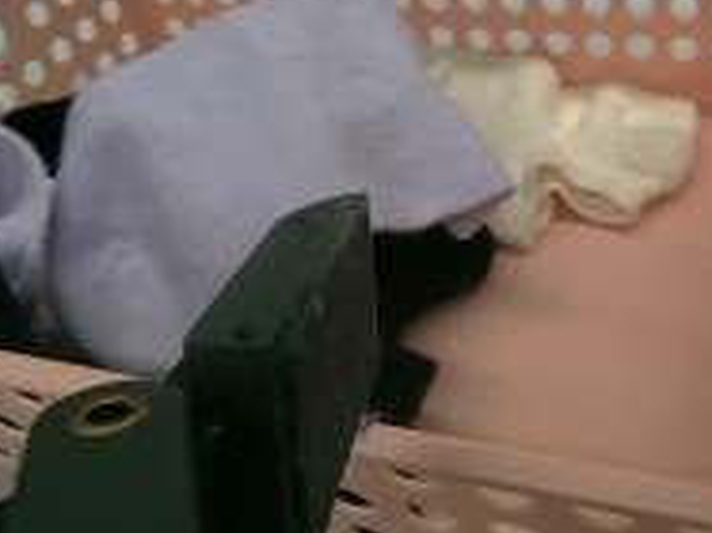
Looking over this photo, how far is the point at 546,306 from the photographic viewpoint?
22.8cm

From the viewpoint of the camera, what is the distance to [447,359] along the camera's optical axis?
225 millimetres

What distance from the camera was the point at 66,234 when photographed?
0.743 ft

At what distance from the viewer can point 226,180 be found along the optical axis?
0.211m

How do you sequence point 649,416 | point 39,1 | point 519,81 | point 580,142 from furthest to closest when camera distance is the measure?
point 39,1
point 519,81
point 580,142
point 649,416

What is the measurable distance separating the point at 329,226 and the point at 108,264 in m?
0.142

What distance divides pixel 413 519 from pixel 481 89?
184 millimetres

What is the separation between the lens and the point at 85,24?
339 millimetres

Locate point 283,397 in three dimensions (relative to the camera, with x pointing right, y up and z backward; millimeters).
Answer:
(-6, -11, -74)

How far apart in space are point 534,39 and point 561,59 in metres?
0.012

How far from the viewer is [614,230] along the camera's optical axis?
24.1 centimetres

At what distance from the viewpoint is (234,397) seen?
0.243 feet

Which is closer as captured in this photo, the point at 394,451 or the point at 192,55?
the point at 394,451

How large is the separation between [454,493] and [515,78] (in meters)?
0.192

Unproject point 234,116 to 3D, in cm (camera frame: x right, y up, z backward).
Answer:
(-3.0, 3.8, -21.8)

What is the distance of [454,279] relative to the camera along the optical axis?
0.236 meters

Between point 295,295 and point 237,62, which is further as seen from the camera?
point 237,62

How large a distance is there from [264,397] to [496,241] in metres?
0.181

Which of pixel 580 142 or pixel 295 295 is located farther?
pixel 580 142

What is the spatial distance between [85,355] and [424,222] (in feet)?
0.294

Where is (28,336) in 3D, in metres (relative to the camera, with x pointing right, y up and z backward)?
(-0.067, -0.014, -0.193)

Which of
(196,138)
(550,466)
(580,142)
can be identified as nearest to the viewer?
(550,466)

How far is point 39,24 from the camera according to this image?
324mm
